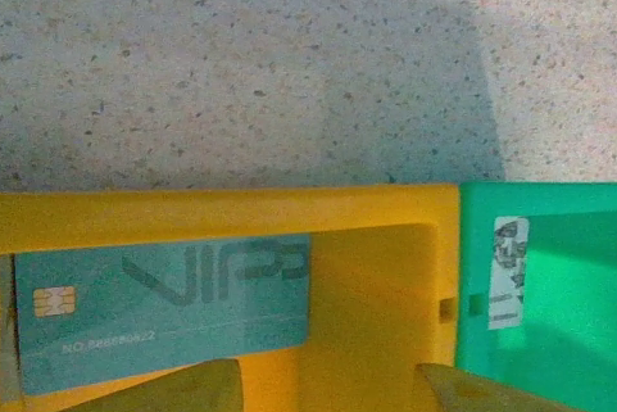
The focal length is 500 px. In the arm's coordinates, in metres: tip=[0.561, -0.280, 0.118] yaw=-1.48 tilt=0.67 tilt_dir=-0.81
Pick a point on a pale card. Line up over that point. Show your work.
Pale card: at (508, 272)
Where the gripper would land: (187, 288)
Offset right in the image ~ 0.154 m
Offset up in the image ~ -0.010 m (as if seen from straight overhead; perspective puts the point's pixel above the landing spot)
Image right, in the arm's axes = (cos(yaw), sin(yaw)) = (cos(-1.48), sin(-1.48)) = (0.091, -0.996)
Image up, in the arm's axes = (-sin(yaw), cos(yaw)) = (0.996, 0.091)
Move = offset right * image right + offset up * image up = 0.154 * (0.091, -0.996) + (-0.010) * (0.996, 0.091) = (0.004, -0.154) m
New position = tip + move = (0.561, -0.280) + (0.004, -0.154) = (0.565, -0.434) m
Distance to move = sqrt(0.004**2 + (-0.154)**2) = 0.154 m
Lined up to begin with (within 0.02 m)? 0.154 >= 0.02, so no
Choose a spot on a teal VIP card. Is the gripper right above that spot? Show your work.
Teal VIP card: at (159, 308)
Where the gripper would land: (187, 288)
Offset right in the image ~ -0.010 m
Offset up in the image ~ -0.006 m
Image right, in the arm's axes = (cos(yaw), sin(yaw)) = (cos(-1.48), sin(-1.48)) = (0.091, -0.996)
Image up, in the arm's axes = (-sin(yaw), cos(yaw)) = (0.996, 0.091)
Move = offset right * image right + offset up * image up = -0.010 * (0.091, -0.996) + (-0.006) * (0.996, 0.091) = (-0.007, 0.009) m
New position = tip + move = (0.561, -0.280) + (-0.007, 0.009) = (0.554, -0.271) m
Distance to move = sqrt((-0.007)**2 + 0.009**2) = 0.011 m
Lined up (within 0.02 m)? 0.011 < 0.02, so yes
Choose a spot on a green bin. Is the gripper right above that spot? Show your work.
Green bin: at (589, 284)
Where the gripper would land: (187, 288)
Offset right in the image ~ 0.169 m
Offset up in the image ~ -0.011 m
Image right, in the arm's axes = (cos(yaw), sin(yaw)) = (cos(-1.48), sin(-1.48)) = (0.091, -0.996)
Image up, in the arm's axes = (-sin(yaw), cos(yaw)) = (0.996, 0.091)
Move = offset right * image right + offset up * image up = 0.169 * (0.091, -0.996) + (-0.011) * (0.996, 0.091) = (0.004, -0.169) m
New position = tip + move = (0.561, -0.280) + (0.004, -0.169) = (0.565, -0.449) m
Distance to move = sqrt(0.004**2 + (-0.169)**2) = 0.169 m
Lined up (within 0.02 m)? 0.169 >= 0.02, so no
